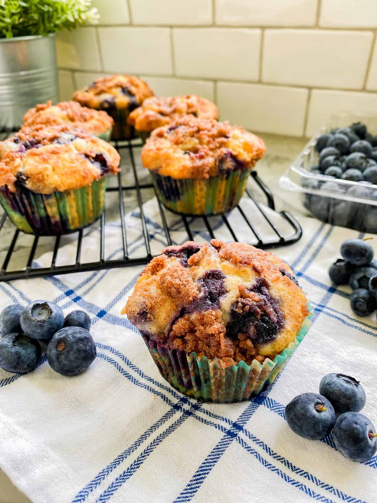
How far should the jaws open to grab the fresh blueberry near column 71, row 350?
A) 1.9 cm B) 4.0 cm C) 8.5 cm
A
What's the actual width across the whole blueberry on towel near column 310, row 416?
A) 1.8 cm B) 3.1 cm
A
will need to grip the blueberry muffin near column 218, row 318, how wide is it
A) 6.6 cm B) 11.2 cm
A
